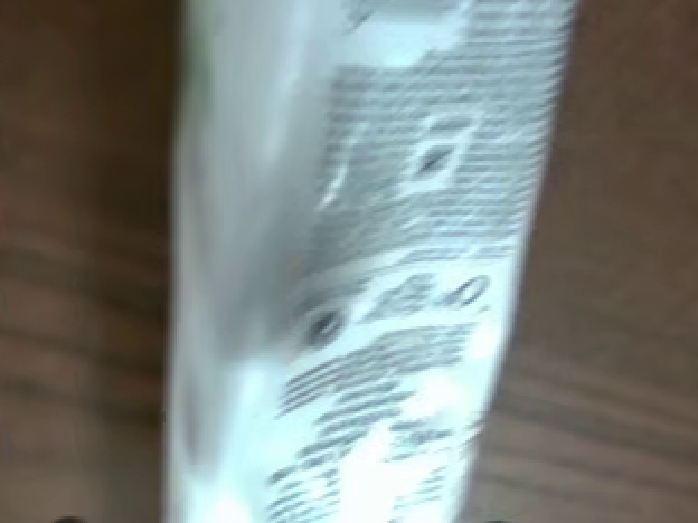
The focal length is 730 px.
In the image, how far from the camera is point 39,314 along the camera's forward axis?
4.86 inches

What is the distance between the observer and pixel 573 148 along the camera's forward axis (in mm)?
155

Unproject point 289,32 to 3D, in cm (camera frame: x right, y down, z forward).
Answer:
(-0.9, -3.4, 11.0)

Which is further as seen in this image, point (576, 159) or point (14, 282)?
point (576, 159)

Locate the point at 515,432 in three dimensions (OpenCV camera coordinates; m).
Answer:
(0.040, 0.042, 0.179)

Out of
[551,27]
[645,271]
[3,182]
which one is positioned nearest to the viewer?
[3,182]

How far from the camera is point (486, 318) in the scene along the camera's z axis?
0.156 m

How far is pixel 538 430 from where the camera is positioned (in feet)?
0.596

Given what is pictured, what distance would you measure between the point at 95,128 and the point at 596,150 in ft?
0.333

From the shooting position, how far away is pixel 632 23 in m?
0.150

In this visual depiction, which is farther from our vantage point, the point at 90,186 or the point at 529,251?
the point at 529,251

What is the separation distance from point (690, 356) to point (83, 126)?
15.8 centimetres

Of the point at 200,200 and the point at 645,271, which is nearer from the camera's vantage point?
the point at 200,200

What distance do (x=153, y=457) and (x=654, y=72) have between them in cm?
12.9

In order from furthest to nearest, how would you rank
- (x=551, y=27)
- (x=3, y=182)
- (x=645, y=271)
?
1. (x=645, y=271)
2. (x=551, y=27)
3. (x=3, y=182)

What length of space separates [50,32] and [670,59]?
0.121 meters

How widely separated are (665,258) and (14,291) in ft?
0.468

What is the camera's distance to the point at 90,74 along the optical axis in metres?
0.113

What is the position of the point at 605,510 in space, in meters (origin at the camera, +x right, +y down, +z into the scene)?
(0.070, 0.069, 0.203)

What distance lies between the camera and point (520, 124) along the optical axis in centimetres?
14.5

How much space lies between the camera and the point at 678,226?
0.174 metres

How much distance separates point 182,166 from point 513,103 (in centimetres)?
6.4

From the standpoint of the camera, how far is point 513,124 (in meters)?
0.144
